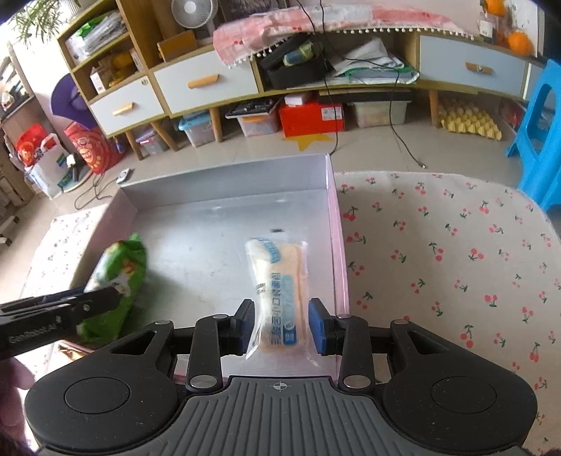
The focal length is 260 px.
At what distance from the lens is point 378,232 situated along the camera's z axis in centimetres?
22.8

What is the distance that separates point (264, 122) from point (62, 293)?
91.4 centimetres

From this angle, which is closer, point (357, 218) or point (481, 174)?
point (357, 218)

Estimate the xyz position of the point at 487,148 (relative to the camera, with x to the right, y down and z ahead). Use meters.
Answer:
(0.777, -0.351, 0.712)

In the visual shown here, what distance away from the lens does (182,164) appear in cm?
99.7

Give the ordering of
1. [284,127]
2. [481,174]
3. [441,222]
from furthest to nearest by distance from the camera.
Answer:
1. [284,127]
2. [481,174]
3. [441,222]

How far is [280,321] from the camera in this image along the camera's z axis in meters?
0.168

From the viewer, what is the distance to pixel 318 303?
4.51 inches

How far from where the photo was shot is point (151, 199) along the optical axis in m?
0.291

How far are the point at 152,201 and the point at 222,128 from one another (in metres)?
0.837

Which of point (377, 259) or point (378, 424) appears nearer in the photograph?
point (378, 424)

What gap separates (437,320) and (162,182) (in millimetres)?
303

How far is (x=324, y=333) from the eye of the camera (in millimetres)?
90

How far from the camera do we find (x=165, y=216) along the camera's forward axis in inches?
11.42

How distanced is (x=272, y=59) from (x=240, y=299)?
0.781 metres

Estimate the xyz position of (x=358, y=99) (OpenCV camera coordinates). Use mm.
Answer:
(265, -489, 774)

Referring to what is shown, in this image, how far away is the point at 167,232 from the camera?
0.275 meters

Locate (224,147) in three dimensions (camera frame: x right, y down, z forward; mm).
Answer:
(-231, -384, 998)

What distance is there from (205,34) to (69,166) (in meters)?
1.157

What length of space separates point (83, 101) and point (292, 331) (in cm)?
134.7

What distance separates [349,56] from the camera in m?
0.688

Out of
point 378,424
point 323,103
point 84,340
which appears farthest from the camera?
point 323,103
